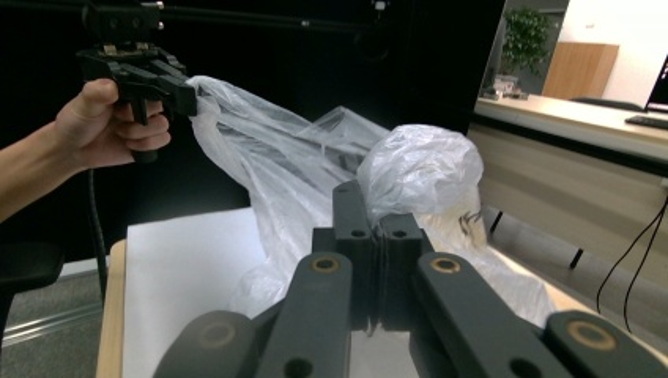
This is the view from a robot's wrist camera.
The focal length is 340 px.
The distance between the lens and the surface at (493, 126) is 128.4 cm.
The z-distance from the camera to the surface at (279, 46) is 134.2 cm.
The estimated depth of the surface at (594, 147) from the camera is 99.7 cm.
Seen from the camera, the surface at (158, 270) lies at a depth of 47.7 cm.
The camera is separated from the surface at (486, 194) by 178.6 cm.
